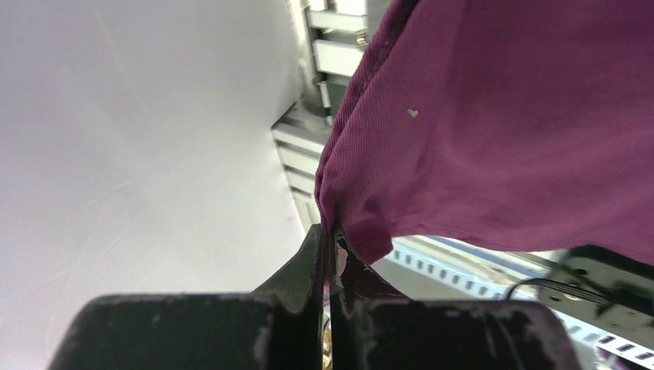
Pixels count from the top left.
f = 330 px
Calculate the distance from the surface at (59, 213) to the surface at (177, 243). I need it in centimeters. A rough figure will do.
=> 8
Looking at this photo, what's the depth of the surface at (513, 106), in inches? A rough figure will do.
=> 6
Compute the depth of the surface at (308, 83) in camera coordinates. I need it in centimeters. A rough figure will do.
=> 24
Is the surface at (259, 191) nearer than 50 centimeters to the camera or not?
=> Yes
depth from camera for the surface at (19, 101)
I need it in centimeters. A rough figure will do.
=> 13
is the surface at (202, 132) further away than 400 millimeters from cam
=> No
